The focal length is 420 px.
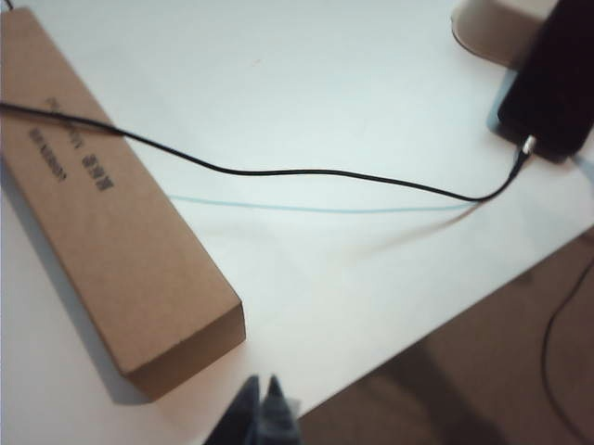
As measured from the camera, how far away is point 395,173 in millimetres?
367

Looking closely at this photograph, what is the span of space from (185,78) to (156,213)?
19.9cm

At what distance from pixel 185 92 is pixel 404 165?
0.684ft

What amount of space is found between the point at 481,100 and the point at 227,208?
0.281 meters

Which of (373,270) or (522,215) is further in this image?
(522,215)

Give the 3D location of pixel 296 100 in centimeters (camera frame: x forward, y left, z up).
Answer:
(39.6, 0.8, 11.6)

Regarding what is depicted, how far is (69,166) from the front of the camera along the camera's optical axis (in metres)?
0.253

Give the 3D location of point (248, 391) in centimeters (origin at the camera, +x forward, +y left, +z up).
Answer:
(8.9, 1.2, -3.5)

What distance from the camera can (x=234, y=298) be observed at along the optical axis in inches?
8.81

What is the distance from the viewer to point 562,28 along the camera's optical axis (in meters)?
0.404

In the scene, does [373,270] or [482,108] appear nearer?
[373,270]

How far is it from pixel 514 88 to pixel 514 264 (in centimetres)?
17.0

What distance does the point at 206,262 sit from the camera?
9.14 inches

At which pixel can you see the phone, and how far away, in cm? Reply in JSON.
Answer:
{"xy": [557, 83], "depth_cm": 39.2}

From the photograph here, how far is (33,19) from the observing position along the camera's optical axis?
313 millimetres

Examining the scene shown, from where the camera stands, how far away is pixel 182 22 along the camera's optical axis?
43.1cm

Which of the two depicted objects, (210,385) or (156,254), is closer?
(156,254)

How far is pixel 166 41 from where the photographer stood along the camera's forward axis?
415 millimetres
